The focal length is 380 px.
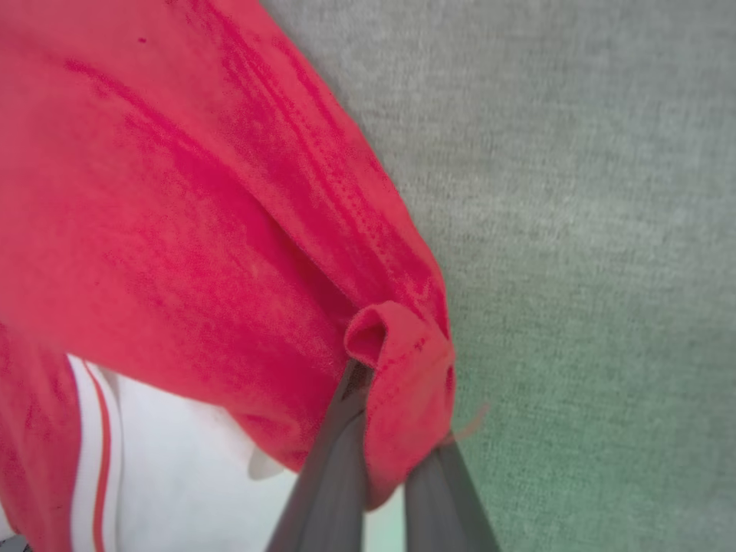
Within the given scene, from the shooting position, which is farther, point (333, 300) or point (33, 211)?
point (33, 211)

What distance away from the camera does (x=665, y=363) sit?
8.9cm

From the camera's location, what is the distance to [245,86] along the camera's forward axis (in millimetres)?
106

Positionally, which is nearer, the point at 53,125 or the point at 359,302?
the point at 359,302

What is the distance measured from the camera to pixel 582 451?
0.10 meters

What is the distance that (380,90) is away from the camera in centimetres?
10.0

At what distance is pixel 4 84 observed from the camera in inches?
5.05

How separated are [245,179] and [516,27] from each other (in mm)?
81

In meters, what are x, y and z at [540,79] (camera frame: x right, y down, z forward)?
(0.043, -0.049, 0.092)

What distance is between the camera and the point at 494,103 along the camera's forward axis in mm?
94

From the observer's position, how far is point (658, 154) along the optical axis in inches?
3.45

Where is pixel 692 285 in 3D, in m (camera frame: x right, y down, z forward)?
(0.078, 0.002, 0.087)

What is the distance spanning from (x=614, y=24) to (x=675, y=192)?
0.143 ft

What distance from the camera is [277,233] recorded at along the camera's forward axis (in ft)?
0.35

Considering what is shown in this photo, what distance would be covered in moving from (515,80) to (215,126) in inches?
3.23

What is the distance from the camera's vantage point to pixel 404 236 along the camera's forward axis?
0.10 m

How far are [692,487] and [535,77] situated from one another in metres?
0.11

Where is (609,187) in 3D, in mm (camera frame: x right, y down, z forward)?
(59, -22, 90)

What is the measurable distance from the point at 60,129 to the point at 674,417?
0.651 feet

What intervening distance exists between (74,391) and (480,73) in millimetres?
166
